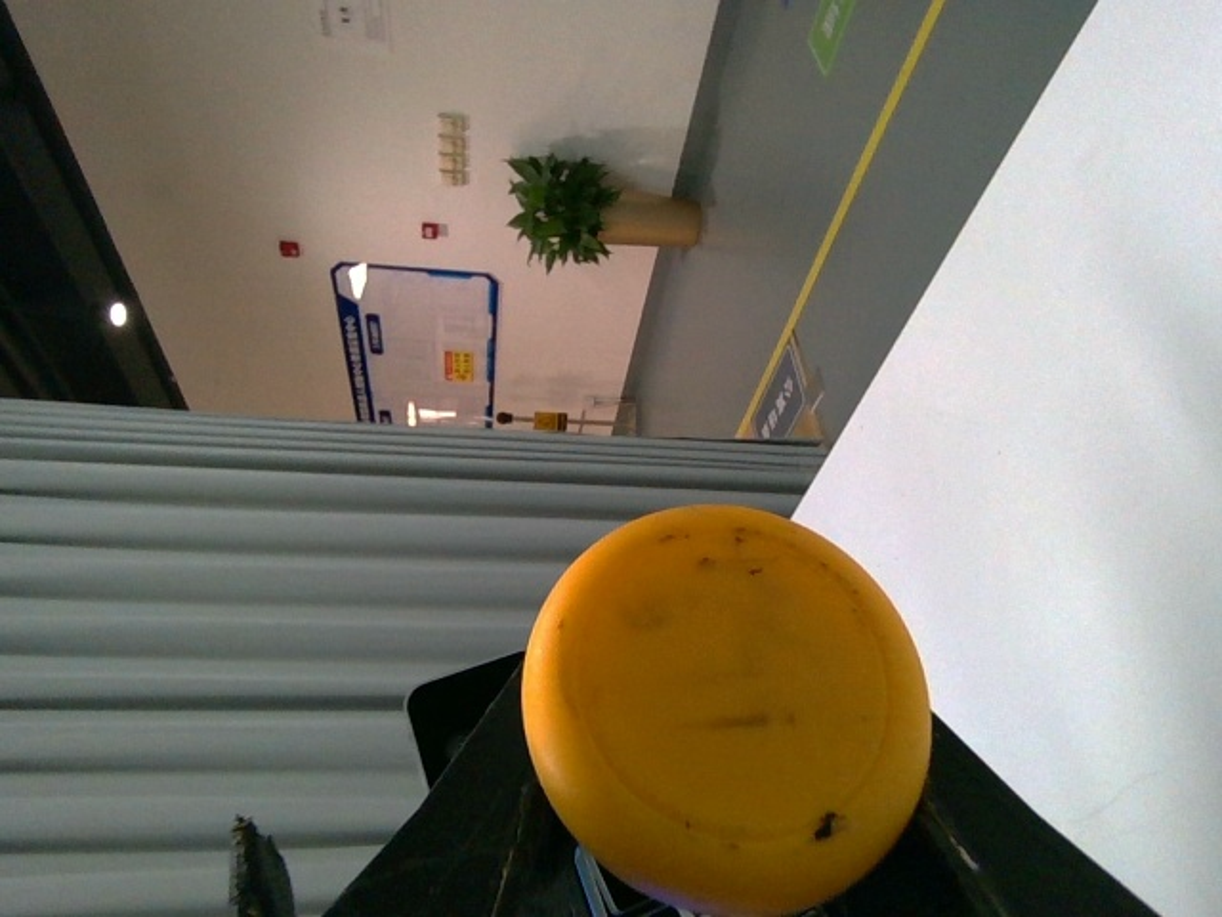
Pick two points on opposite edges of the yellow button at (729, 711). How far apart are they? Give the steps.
Actual size ≈ 3.7 cm
Edge pixels: (524, 711), (928, 711)
Size in pixels = 928 - 524 = 404 px
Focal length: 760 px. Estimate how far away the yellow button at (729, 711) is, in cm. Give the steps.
Depth = focal length × actual size / size in pixels = 760 × 3.7 / 404 = 7.0 cm
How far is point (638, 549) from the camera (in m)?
0.07
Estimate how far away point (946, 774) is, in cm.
6.8
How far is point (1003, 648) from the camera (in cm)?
44.5
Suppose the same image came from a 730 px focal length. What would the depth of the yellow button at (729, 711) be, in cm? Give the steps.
Depth = focal length × actual size / size in pixels = 730 × 3.7 / 404 = 6.7 cm
